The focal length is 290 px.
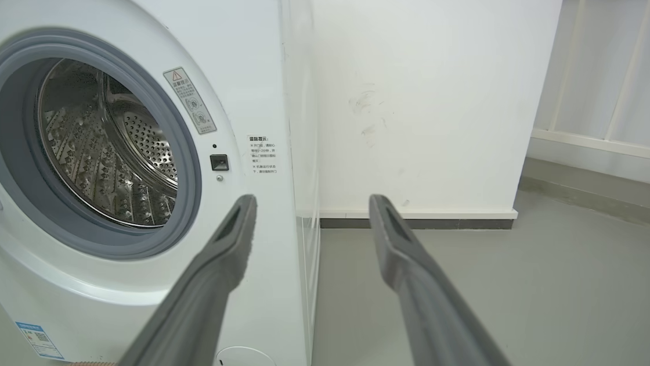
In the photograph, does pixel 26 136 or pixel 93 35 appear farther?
pixel 26 136

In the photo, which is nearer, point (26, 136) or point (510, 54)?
point (26, 136)

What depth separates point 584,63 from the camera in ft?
4.131

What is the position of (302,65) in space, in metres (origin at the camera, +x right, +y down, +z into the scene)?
(-0.036, -0.188, 0.456)

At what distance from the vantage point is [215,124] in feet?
1.161

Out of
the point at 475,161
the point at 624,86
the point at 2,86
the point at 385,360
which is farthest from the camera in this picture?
the point at 624,86

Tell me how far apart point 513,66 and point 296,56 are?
2.550 feet

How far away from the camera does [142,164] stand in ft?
2.487

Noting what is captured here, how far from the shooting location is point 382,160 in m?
0.988

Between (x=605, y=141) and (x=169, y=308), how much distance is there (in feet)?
5.786

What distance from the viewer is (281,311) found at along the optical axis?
45.8cm

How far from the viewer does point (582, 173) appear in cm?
134.7

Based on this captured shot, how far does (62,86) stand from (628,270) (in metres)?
1.488

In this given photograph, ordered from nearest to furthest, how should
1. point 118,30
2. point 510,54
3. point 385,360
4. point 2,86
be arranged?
point 118,30, point 2,86, point 385,360, point 510,54

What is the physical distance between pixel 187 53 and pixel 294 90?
132mm

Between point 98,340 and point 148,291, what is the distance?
0.188 metres

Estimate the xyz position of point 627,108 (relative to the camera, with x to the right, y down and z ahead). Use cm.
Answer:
(126.7, -31.3, 121.1)

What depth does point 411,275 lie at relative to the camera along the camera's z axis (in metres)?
0.082

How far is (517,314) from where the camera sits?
0.714m

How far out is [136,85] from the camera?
33.5cm

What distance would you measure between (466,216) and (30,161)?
3.843 ft

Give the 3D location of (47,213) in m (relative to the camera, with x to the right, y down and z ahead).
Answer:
(-0.459, 0.050, 0.436)
